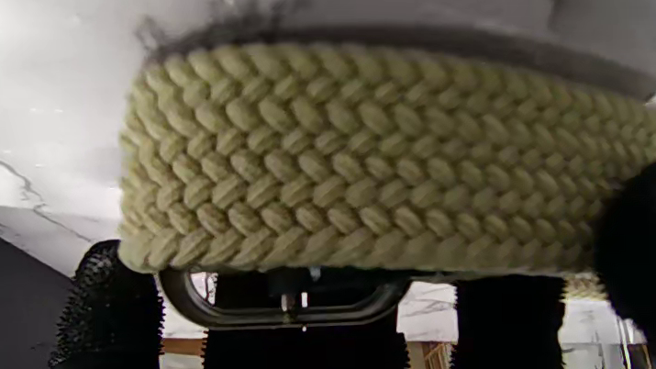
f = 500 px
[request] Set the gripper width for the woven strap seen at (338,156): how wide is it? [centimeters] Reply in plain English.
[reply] About 3.2 centimeters.
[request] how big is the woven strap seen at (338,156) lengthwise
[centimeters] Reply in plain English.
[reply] I make the woven strap seen at (338,156) about 8.7 centimeters.
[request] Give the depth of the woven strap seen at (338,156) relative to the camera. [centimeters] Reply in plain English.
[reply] Its depth is about 7.2 centimeters.
